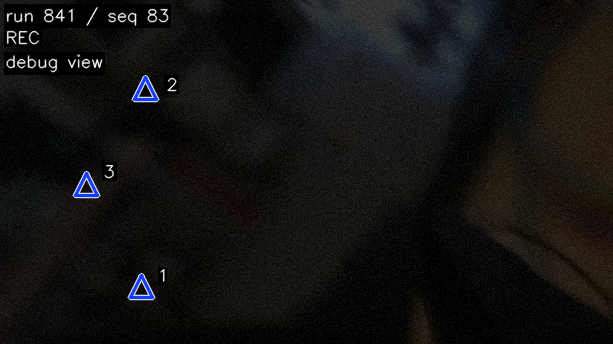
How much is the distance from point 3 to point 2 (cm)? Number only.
64
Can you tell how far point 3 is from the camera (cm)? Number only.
290
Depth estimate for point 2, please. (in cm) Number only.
302
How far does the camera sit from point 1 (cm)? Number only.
321
